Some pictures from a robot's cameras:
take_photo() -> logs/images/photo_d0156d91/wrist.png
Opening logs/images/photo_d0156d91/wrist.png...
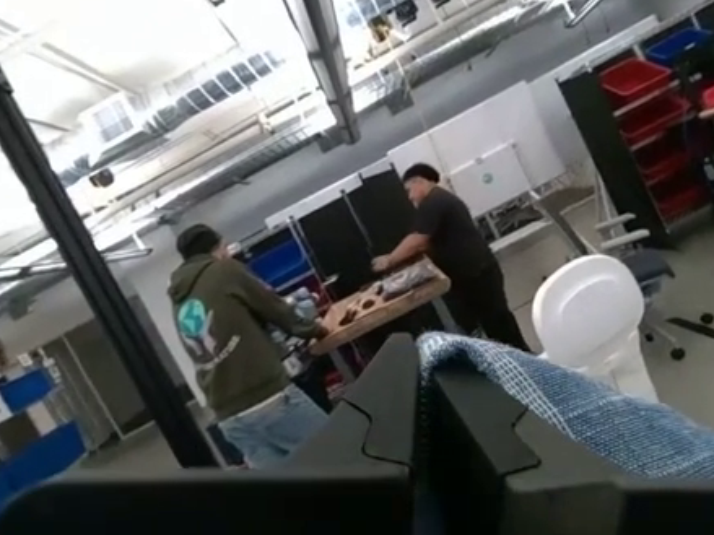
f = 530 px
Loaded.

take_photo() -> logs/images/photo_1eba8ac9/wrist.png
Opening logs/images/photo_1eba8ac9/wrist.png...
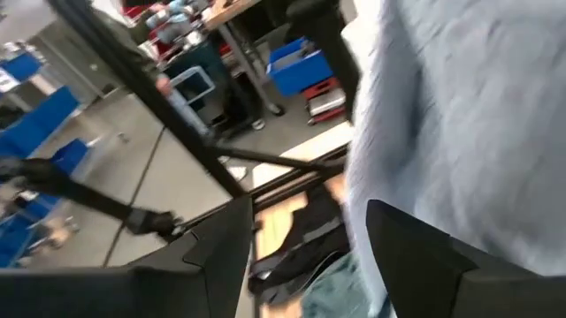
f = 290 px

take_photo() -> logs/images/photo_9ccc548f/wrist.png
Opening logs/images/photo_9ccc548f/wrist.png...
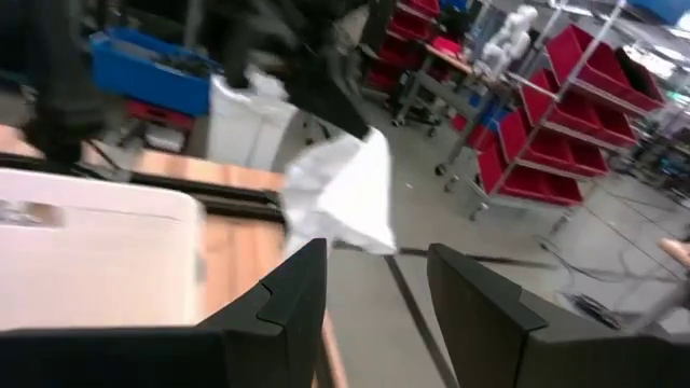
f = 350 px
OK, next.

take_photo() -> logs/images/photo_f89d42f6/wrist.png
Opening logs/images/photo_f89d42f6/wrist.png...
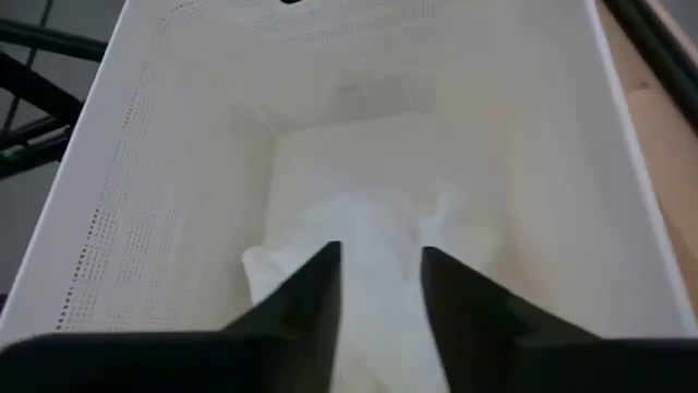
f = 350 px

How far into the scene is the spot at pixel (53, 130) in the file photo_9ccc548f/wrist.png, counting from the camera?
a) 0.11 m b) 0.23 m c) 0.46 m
c) 0.46 m

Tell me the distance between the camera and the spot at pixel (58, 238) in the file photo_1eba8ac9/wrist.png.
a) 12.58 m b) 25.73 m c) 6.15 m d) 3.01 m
d) 3.01 m

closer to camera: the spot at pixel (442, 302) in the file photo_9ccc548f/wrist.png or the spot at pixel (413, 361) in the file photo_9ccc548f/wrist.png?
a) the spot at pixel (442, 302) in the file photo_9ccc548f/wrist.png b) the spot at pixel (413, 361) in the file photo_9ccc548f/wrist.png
a) the spot at pixel (442, 302) in the file photo_9ccc548f/wrist.png

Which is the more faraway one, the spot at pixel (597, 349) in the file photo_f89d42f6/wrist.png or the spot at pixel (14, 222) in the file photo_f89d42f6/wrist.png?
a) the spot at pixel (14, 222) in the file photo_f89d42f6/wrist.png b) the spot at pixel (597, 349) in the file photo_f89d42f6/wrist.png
a) the spot at pixel (14, 222) in the file photo_f89d42f6/wrist.png

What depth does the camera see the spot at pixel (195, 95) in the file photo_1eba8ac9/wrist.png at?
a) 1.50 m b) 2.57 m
b) 2.57 m

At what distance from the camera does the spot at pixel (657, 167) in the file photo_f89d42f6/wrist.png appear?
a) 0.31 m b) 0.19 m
a) 0.31 m

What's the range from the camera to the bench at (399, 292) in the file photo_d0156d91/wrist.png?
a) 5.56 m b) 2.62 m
b) 2.62 m

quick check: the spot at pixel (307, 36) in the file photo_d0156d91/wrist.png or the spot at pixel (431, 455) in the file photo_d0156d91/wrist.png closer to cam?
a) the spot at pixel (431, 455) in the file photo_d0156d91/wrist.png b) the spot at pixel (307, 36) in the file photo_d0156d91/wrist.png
a) the spot at pixel (431, 455) in the file photo_d0156d91/wrist.png

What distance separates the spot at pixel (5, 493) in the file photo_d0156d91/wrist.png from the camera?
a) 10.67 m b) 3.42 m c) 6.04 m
b) 3.42 m

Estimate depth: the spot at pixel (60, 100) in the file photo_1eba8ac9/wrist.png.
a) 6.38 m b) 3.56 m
b) 3.56 m

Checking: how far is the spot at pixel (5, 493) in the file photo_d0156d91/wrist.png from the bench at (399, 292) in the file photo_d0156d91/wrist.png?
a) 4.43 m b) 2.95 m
b) 2.95 m

